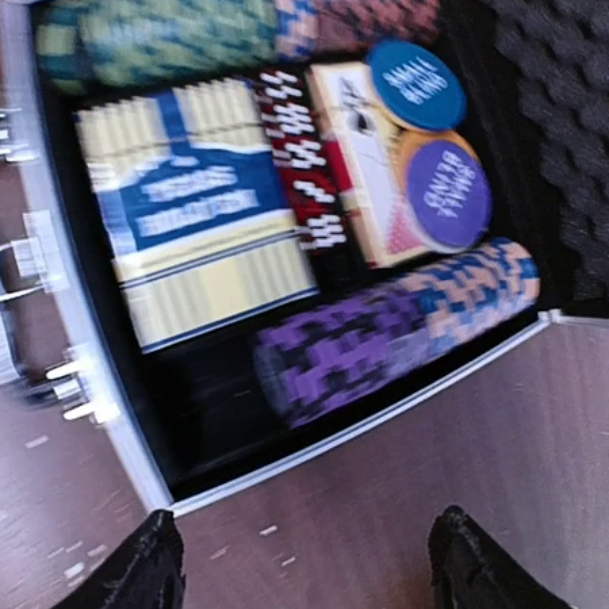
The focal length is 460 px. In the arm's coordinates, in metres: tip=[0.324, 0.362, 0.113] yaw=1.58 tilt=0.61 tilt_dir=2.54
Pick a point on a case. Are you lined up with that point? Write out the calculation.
Case: pixel (195, 447)
Going straight down, the gripper lands at: (231, 451)
Offset right in the picture ≈ -0.013 m
Offset up in the picture ≈ 0.001 m
Picture right, in the arm's axes = (cos(yaw), sin(yaw)) = (cos(1.58), sin(1.58)) = (-0.009, 1.000)
Picture up, in the arm's axes = (-sin(yaw), cos(yaw)) = (-1.000, -0.009)
Move = offset right * picture right + offset up * picture up = -0.013 * (-0.009, 1.000) + 0.001 * (-1.000, -0.009) = (-0.001, -0.013) m
Goal = tip + move = (0.324, 0.362) + (-0.001, -0.013) = (0.323, 0.349) m
Length of the move = sqrt((-0.001)^2 + (-0.013)^2) = 0.013 m
Lined up (within 0.02 m)? 0.013 < 0.02, so yes
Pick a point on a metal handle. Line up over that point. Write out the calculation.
Metal handle: pixel (39, 391)
Going straight down, the gripper lands at: (231, 451)
Offset right in the picture ≈ -0.074 m
Offset up in the picture ≈ 0.021 m
Picture right, in the arm's axes = (cos(yaw), sin(yaw)) = (cos(1.58), sin(1.58)) = (-0.009, 1.000)
Picture up, in the arm's axes = (-sin(yaw), cos(yaw)) = (-1.000, -0.009)
Move = offset right * picture right + offset up * picture up = -0.074 * (-0.009, 1.000) + 0.021 * (-1.000, -0.009) = (-0.020, -0.074) m
Goal = tip + move = (0.324, 0.362) + (-0.020, -0.074) = (0.304, 0.288) m
Length of the move = sqrt((-0.020)^2 + (-0.074)^2) = 0.077 m
Already lined up (within 0.02 m)? 0.077 >= 0.02, so no
